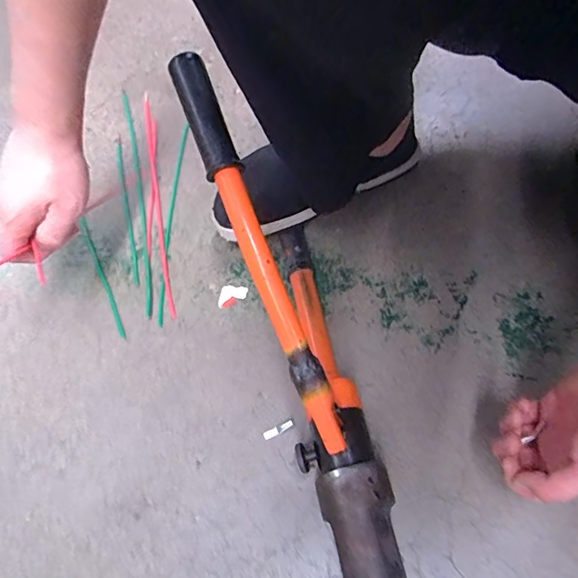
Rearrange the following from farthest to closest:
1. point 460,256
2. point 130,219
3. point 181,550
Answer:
point 130,219, point 460,256, point 181,550

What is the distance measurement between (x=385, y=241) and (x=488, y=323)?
15.1 cm

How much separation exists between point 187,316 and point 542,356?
38.1 cm

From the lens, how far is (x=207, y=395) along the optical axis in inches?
18.98

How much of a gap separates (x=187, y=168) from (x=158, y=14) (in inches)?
12.34

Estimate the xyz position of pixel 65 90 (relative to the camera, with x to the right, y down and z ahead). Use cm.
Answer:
(-18.8, -16.7, 43.1)

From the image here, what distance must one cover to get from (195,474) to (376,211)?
14.24 inches

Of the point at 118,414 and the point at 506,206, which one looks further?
the point at 506,206

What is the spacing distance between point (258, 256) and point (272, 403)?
0.589 ft

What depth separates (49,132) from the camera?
43.9 cm

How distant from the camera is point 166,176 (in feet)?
2.07

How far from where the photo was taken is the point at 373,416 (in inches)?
17.85

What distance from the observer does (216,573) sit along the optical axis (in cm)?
39.4

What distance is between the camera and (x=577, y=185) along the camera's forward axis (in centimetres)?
56.1

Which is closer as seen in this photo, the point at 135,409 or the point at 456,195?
the point at 135,409

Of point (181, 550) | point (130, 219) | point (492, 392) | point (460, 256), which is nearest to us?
point (181, 550)

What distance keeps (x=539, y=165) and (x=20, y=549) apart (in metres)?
0.70

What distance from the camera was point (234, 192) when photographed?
0.36m

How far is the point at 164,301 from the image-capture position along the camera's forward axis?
53.6 cm

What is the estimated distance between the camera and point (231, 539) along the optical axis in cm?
40.6

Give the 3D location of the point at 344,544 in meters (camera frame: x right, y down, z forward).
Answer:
(0.043, 0.196, 0.343)

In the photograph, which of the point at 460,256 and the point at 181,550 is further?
the point at 460,256

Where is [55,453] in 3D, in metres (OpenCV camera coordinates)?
(-0.227, 0.162, 0.464)
